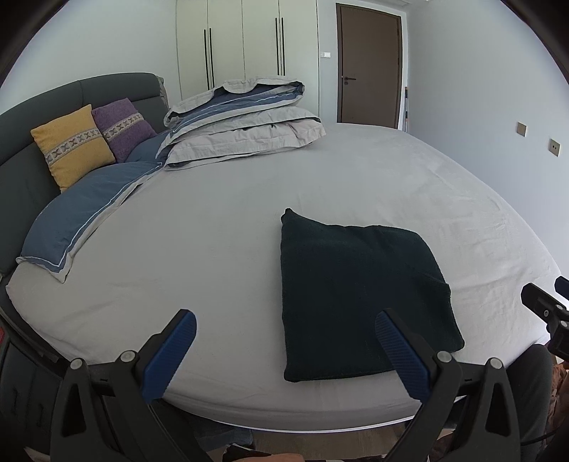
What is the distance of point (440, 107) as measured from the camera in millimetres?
1556

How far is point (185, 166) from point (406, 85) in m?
3.136

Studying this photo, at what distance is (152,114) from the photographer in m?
1.254

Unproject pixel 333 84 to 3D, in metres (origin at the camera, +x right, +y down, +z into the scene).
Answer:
(0.628, -2.136, 2.238)

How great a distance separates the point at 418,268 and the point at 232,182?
56.4 cm

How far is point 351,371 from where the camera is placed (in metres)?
0.201

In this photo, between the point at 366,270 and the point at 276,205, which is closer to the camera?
the point at 366,270

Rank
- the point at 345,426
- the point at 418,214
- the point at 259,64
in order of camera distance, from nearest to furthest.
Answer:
the point at 345,426
the point at 418,214
the point at 259,64

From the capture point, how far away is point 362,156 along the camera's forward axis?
80.8 cm

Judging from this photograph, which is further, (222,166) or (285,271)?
(222,166)

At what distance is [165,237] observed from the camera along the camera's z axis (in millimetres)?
451

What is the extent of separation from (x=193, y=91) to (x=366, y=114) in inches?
90.39

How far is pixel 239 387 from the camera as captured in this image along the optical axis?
8.65 inches

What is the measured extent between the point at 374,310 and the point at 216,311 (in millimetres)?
221

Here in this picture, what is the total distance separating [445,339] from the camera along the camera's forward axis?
207 millimetres

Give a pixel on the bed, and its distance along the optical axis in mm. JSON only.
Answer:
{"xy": [213, 249], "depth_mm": 412}

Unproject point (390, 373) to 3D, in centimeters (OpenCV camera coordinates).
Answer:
(13.1, 16.0, 21.5)

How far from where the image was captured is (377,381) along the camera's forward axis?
21.2 centimetres
